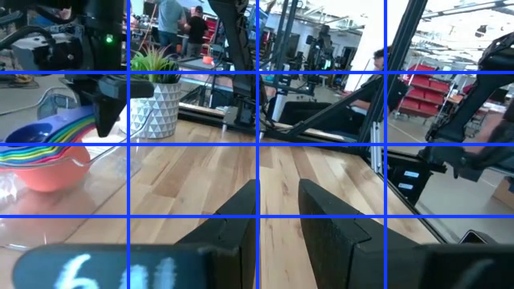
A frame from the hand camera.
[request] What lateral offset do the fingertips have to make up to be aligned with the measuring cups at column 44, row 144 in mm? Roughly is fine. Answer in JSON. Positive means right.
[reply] {"right_mm": -266}
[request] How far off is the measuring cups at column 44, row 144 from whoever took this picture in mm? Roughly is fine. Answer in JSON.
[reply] {"estimate_mm": 307}
